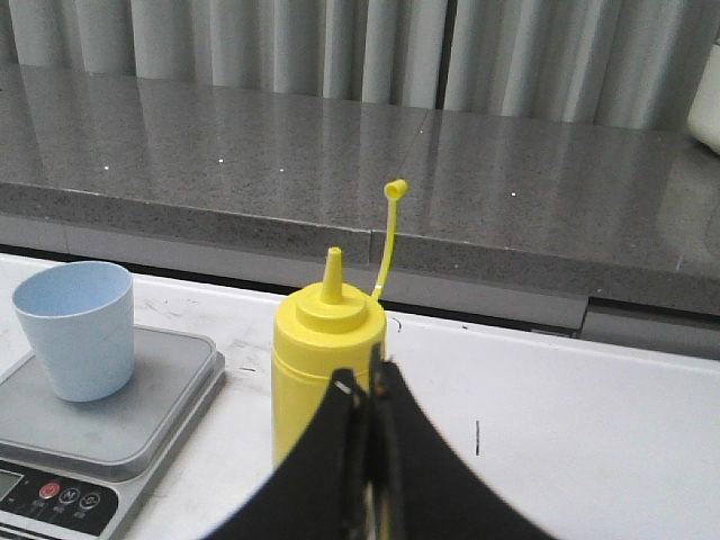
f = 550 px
[request] From the camera's spot, on which side of the bottle at (331, 325) should I tell someone to look for the cup, left or right?
[reply] Left.
[request] Cutting a strip off one side of this photo to lose the bottle at (331, 325) but keep the cup, which side should I cut, left or right?
[reply] Right.
[request] If the gripper is at the image centre, which way, right or left, must it move in the image to get away from the scale at (81, 464)?
[reply] Right.
[request] Scanning sideways across the image, starting from which edge, left or right, would the scale at (81, 464) turn up sooner?
[reply] Left.
